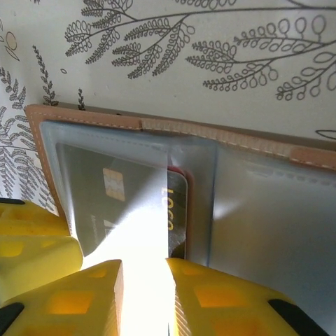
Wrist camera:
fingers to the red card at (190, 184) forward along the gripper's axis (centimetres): 0.6
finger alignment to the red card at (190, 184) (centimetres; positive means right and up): [+1.4, +3.1]
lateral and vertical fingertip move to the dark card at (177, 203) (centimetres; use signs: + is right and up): [+1.1, +2.3]
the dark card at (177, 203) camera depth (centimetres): 9.0
